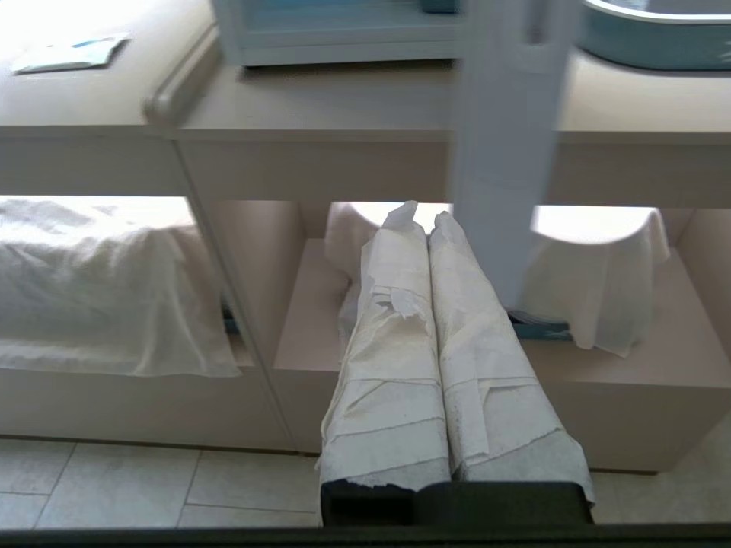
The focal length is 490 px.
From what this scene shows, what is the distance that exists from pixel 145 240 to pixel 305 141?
46.4 cm

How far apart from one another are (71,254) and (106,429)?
0.500 m

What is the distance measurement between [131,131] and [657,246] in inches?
31.93

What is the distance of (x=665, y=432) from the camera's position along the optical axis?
959 mm

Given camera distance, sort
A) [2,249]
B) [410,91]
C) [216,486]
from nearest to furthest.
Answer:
[410,91], [2,249], [216,486]

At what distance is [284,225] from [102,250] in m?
0.322

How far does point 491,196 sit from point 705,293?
0.909 m

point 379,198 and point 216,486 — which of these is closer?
point 379,198

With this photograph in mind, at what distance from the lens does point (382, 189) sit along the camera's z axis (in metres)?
0.580

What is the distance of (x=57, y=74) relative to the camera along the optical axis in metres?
0.649

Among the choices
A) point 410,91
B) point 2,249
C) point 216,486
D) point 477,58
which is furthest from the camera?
point 216,486

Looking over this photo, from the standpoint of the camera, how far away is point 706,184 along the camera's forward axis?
0.531 metres

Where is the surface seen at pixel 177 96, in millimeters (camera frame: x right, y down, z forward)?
(-207, -195, 551)

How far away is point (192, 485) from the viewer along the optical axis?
1.190m

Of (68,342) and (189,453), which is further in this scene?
(189,453)

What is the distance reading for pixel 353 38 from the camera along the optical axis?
576 millimetres

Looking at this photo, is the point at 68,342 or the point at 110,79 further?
the point at 68,342

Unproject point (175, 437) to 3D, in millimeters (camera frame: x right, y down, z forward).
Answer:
(-454, 391, 1199)

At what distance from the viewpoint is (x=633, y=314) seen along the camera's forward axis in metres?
0.832

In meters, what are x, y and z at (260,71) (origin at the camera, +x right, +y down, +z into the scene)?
(-0.130, -0.251, 0.619)

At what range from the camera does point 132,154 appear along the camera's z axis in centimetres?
58.1

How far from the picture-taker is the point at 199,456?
48.49 inches

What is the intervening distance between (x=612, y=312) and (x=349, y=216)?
0.465 m
